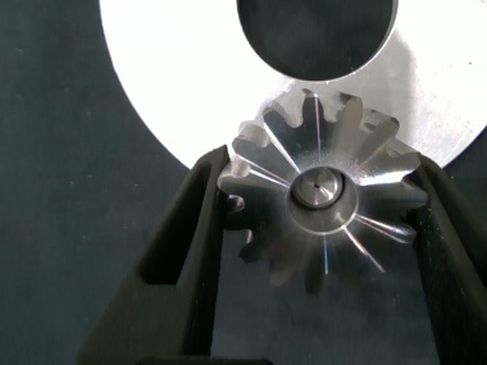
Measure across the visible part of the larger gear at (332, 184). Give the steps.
Actual size ≈ 4.8 cm
Endpoints: (227, 217), (418, 159)
Size in the image = sqrt((418 - 227)^2 + (217 - 159)^2) = 200 px
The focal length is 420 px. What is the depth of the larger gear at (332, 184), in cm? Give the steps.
Distance = focal length * actual size / size in the image = 420 * 4.8 / 200 = 10.1 cm
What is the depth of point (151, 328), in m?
0.069
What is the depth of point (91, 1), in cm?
13.9
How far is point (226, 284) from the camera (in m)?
0.159
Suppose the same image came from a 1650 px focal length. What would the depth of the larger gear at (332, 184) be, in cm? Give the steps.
Distance = focal length * actual size / size in the image = 1650 * 4.8 / 200 = 39.6 cm
